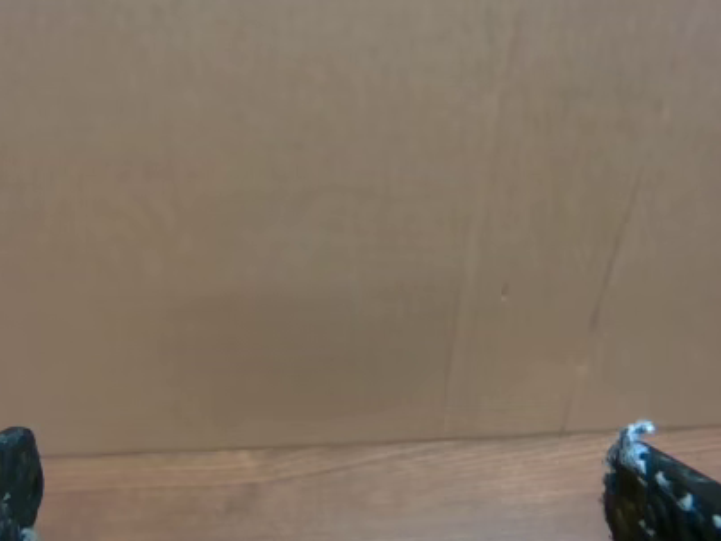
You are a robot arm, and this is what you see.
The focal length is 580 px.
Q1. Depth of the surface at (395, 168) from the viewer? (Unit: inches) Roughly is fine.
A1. 19 inches

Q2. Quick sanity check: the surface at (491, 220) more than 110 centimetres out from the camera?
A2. no

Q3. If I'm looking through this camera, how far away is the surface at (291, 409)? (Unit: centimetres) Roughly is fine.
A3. 67 centimetres

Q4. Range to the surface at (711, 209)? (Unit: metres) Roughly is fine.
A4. 0.53 metres

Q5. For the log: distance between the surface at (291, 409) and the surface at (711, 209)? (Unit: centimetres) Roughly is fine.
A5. 47 centimetres

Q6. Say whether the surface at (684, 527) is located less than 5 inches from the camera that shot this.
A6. yes

